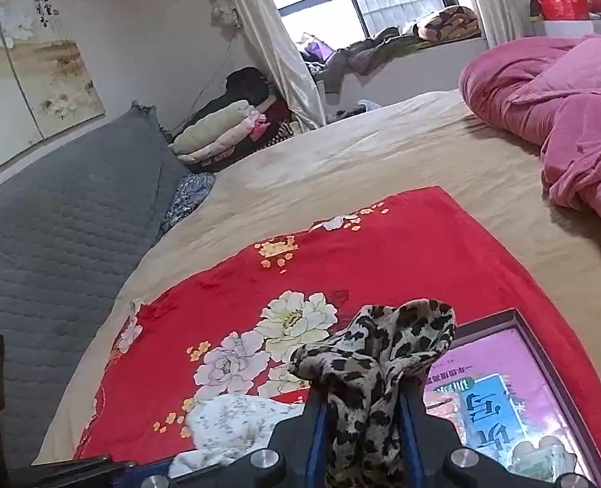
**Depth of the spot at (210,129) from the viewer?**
The estimated depth of the spot at (210,129) from the camera is 78.7in.

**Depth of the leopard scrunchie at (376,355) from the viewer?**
The estimated depth of the leopard scrunchie at (376,355) from the camera is 4.4in.

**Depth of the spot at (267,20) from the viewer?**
The estimated depth of the spot at (267,20) from the camera is 90.6in.

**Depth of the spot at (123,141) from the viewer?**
The estimated depth of the spot at (123,141) from the camera is 63.6in.

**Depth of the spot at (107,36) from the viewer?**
The estimated depth of the spot at (107,36) from the camera is 75.8in.

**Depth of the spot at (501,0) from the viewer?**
The estimated depth of the spot at (501,0) from the camera is 84.0in.

